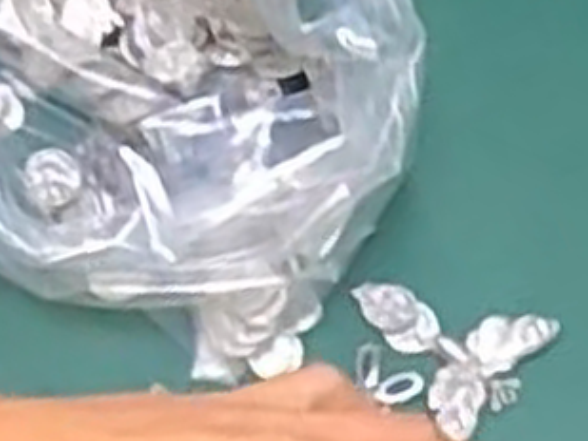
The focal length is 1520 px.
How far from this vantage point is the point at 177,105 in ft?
1.296

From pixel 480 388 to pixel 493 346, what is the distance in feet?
0.039

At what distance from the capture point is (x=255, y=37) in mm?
414

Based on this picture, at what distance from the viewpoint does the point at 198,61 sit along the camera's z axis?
40.3 cm

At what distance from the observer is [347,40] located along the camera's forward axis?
0.343m

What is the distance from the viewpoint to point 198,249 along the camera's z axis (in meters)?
0.377

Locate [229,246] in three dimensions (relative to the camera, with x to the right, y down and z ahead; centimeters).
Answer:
(-1.6, 0.6, 37.3)

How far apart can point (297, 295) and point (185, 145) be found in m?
0.049

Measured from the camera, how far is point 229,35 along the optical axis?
415 mm

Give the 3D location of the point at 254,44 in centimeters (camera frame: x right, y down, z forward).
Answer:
(-1.1, -4.8, 41.3)

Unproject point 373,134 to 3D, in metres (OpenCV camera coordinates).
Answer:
(0.019, -0.021, 0.370)

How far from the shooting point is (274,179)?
379mm

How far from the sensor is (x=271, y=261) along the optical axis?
37.1 centimetres

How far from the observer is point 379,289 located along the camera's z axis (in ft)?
1.337
